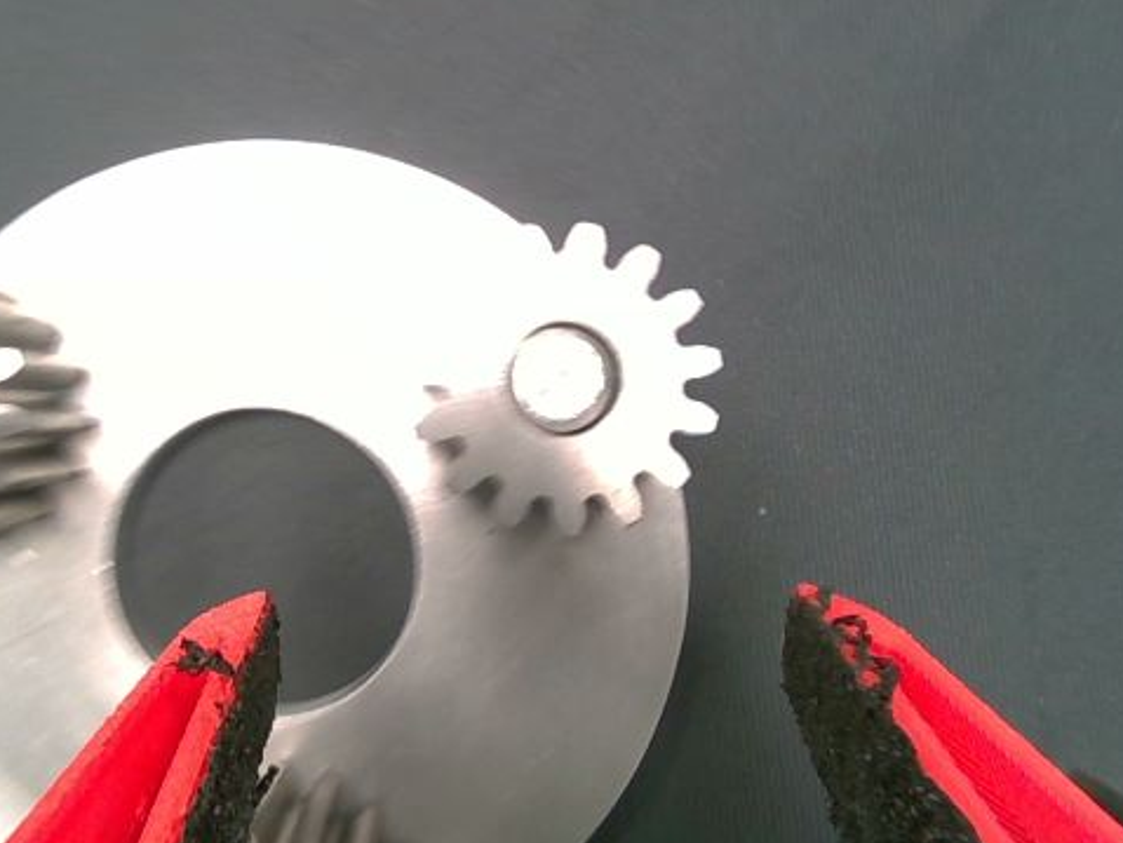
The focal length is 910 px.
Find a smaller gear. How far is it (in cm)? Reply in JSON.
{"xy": [574, 405], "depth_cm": 13.6}
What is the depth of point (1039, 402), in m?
0.16
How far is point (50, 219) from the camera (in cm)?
14.9
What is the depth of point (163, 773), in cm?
7.2
